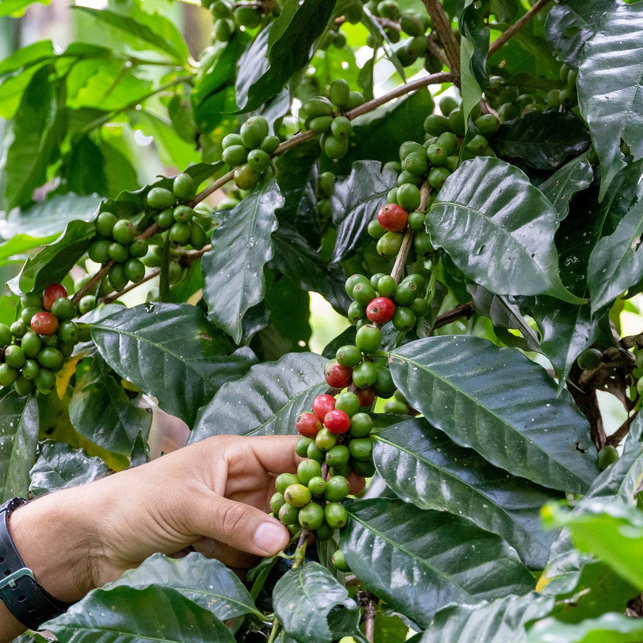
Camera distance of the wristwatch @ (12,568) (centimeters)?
~61.9 cm

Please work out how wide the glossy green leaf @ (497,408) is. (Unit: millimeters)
~48 mm

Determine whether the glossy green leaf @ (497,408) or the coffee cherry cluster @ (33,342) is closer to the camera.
the glossy green leaf

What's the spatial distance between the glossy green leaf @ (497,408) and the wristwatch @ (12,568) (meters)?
~0.289 m

